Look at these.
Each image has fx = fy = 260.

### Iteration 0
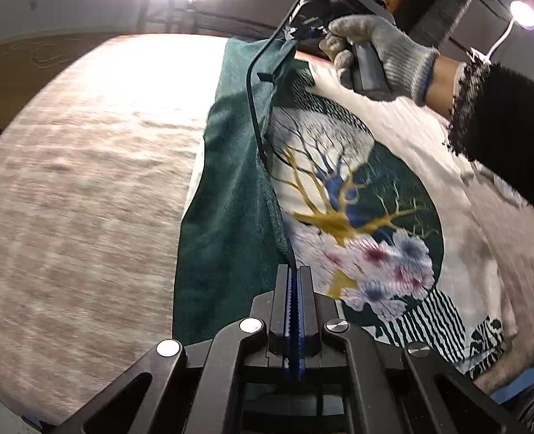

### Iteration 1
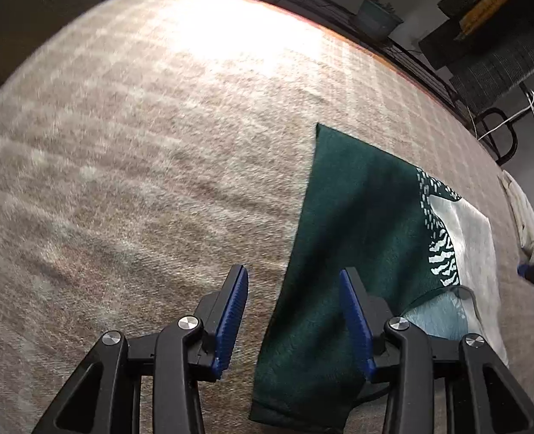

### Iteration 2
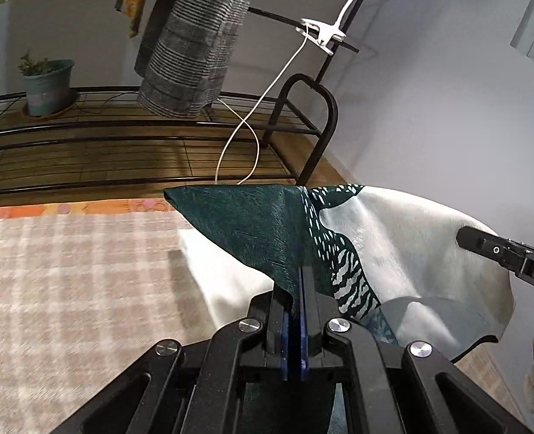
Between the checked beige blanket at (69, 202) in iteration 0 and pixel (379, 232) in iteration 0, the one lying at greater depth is pixel (379, 232) in iteration 0.
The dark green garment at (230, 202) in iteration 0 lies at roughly 21 cm from the camera.
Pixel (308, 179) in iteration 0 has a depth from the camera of 25 cm.
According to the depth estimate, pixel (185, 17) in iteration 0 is 87 cm from the camera.
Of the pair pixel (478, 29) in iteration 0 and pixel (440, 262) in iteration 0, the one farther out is pixel (478, 29) in iteration 0.
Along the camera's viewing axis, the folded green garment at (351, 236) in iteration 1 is 17 cm out.
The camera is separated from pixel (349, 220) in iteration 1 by 18 cm.
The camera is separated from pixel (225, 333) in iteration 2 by 7 cm.
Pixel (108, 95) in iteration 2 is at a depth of 88 cm.
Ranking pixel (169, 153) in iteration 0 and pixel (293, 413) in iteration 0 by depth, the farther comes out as pixel (169, 153) in iteration 0.
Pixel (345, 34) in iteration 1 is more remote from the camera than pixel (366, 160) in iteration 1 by 43 cm.
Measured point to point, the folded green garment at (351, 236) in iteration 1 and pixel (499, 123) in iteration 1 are 140 cm apart.
